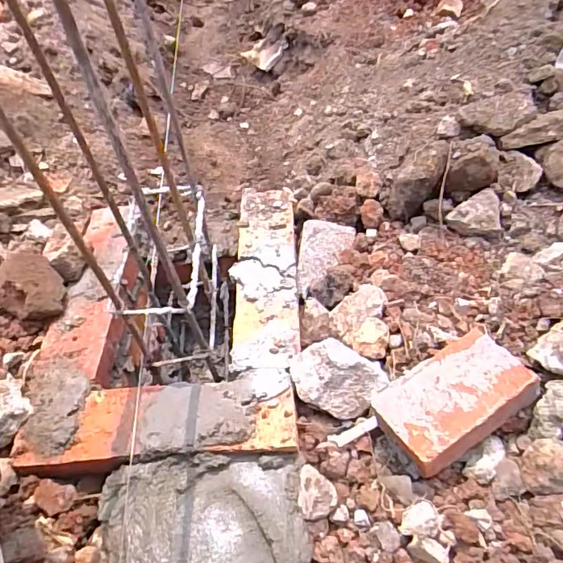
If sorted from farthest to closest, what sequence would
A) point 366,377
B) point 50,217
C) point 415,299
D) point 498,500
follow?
point 50,217
point 415,299
point 366,377
point 498,500

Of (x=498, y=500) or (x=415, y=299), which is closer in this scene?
(x=498, y=500)

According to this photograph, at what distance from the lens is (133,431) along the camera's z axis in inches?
19.62

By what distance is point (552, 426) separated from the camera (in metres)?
0.419

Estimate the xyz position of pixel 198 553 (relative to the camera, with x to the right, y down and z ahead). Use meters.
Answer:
(-0.074, 0.245, 0.434)

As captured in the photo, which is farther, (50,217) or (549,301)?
(50,217)

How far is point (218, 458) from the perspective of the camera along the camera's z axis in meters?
0.481

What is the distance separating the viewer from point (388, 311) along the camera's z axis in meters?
0.560

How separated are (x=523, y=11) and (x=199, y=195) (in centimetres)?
57.5

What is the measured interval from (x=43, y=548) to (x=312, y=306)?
375 millimetres

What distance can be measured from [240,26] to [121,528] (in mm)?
1445

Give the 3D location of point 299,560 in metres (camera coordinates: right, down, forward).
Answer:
(0.016, 0.239, 0.415)

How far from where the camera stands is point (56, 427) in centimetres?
50.3

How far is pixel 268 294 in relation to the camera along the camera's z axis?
1.983 feet

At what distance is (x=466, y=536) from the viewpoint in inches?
15.32

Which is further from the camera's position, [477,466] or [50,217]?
[50,217]

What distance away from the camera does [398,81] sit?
0.836 metres

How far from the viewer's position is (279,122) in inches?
39.85

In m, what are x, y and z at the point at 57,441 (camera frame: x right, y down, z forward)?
(-0.229, 0.164, 0.494)

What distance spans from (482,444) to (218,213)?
53.0 centimetres

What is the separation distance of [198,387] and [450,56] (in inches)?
25.65

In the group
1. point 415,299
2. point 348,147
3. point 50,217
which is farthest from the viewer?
point 348,147

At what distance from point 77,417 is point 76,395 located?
26mm
